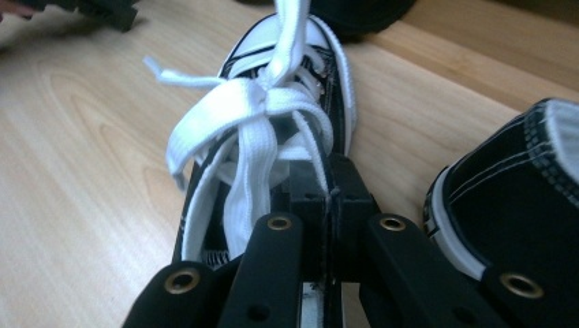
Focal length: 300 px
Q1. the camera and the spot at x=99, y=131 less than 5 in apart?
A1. no

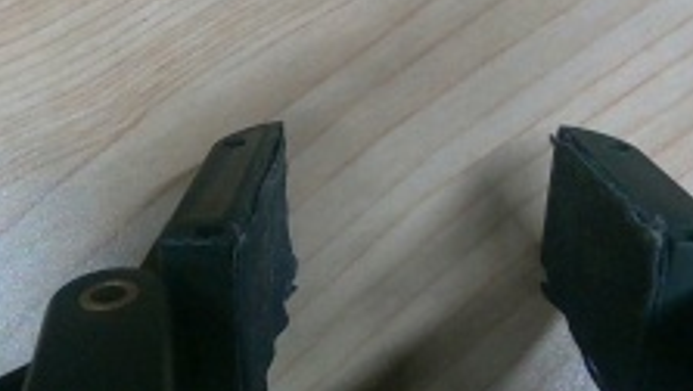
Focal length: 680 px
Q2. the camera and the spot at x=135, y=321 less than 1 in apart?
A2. no

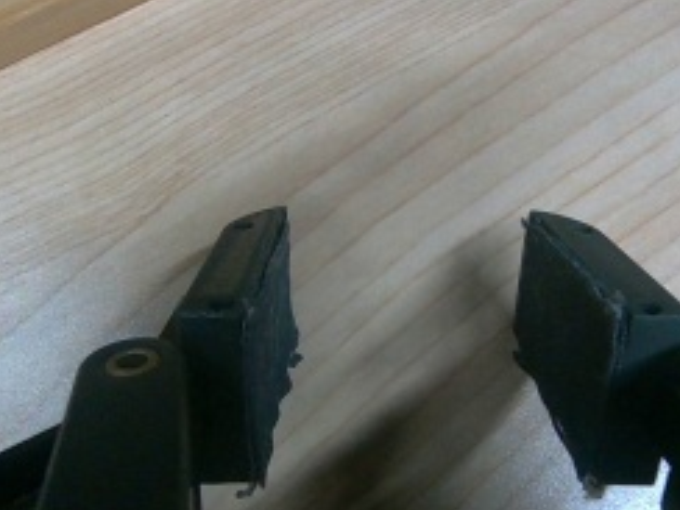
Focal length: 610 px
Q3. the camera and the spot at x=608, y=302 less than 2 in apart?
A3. no

